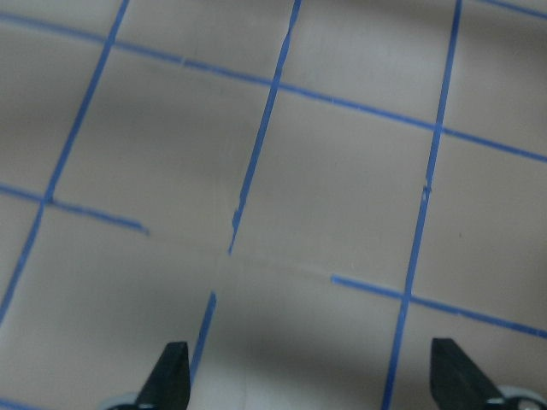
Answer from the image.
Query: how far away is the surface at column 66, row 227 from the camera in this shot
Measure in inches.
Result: About 19in
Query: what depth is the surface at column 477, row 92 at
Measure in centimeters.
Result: About 56cm
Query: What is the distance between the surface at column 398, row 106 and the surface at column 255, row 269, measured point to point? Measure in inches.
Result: About 12in
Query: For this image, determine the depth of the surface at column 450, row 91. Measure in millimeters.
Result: About 558mm
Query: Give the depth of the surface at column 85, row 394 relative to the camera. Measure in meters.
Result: About 0.45m
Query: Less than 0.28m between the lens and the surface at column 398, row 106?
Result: Nope
